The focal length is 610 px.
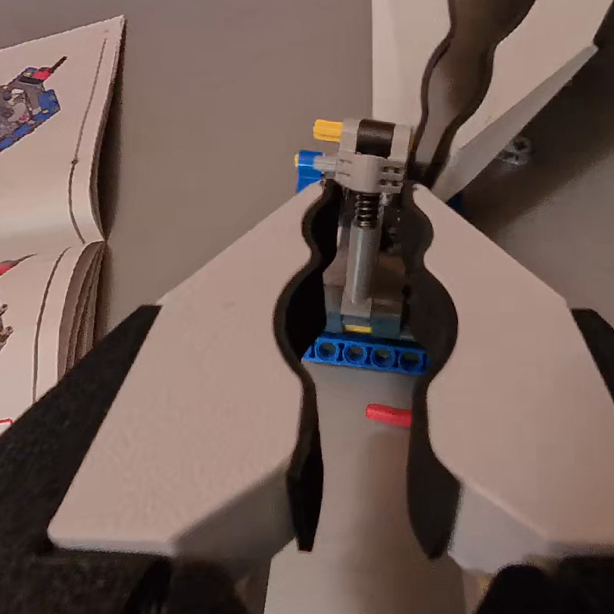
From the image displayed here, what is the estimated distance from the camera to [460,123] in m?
0.156

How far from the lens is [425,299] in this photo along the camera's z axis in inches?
3.95

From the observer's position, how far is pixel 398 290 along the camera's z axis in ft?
0.552

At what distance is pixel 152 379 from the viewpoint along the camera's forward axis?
87 millimetres

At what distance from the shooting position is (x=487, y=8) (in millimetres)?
241

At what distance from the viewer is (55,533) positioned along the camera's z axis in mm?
70

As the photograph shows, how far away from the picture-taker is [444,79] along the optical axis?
0.234m

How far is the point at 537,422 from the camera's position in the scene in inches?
3.00

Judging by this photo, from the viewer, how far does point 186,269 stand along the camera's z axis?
0.759 feet
